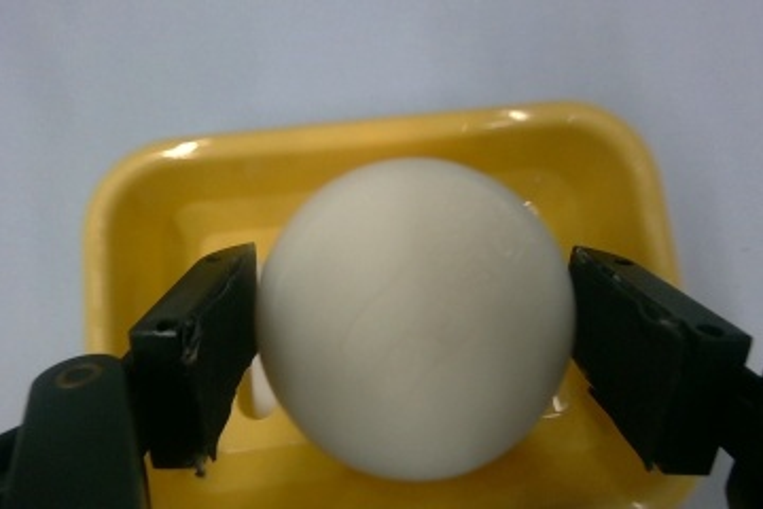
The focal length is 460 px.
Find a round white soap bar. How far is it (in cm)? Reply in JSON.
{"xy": [416, 297], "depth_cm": 8.7}
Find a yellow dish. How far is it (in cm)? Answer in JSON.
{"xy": [200, 196], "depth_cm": 11.7}
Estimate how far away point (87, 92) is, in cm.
14.4
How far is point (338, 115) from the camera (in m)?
0.143
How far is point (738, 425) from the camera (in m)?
0.062
